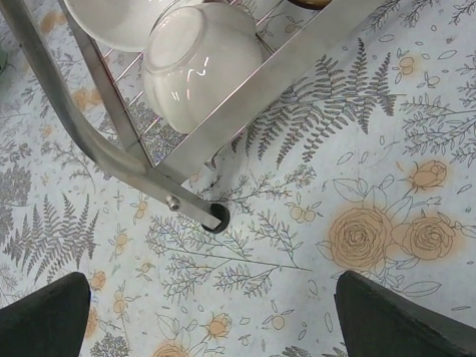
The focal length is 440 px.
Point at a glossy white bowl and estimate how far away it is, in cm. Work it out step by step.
Location: (202, 56)
Edges: (148, 102), (243, 11)
Apparent size = √((243 − 148)² + (102 − 11)²) = 132 px
Physical size ≈ 9.0 cm
Distance = focal length × physical size / apparent size = 440 × 9.0 / 132 = 30.0 cm
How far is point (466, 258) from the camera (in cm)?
24.1
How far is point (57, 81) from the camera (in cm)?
19.0
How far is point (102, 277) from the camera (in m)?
0.398
